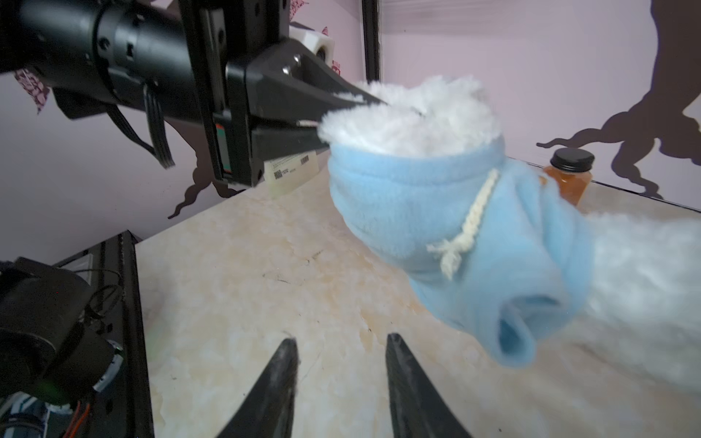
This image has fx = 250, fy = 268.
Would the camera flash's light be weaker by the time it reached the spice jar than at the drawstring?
yes
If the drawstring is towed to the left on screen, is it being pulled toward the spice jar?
no
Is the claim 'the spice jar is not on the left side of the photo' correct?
yes
